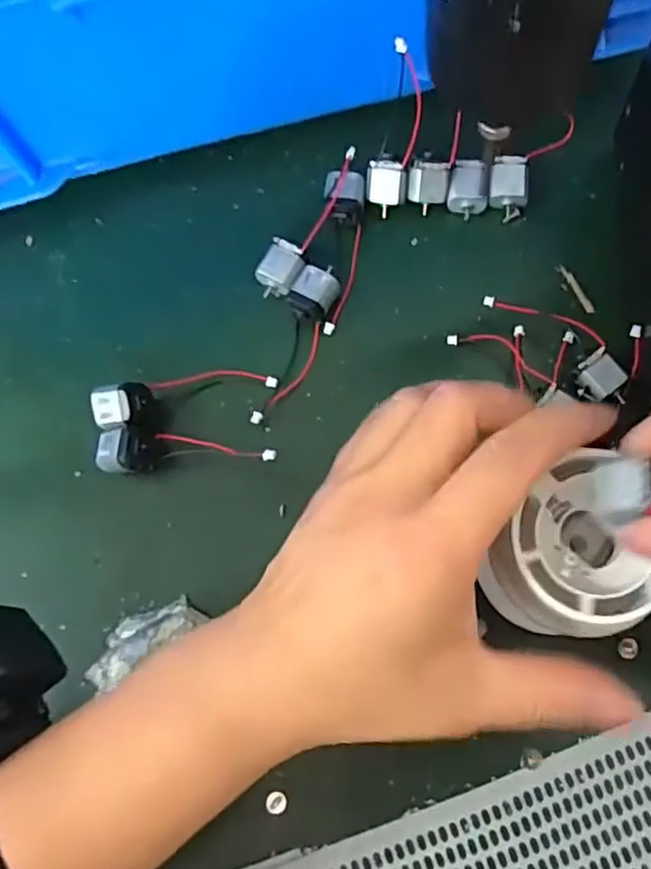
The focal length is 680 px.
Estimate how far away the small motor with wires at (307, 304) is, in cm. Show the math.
Edge pixels: (321, 268), (257, 424)
True size ~ 7.8 cm
Size in pixels = sqrt((321 - 257)**2 + (424 - 268)**2) = 169 px
Depth = focal length * true size / size in pixels = 680 * 7.8 / 169 = 31.4 cm
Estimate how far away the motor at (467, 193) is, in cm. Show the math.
Edge pixels: (466, 159), (466, 219)
True size ~ 3.0 cm
Size in pixels = 219 - 159 = 60 px
Depth = focal length * true size / size in pixels = 680 * 3.0 / 60 = 34.0 cm
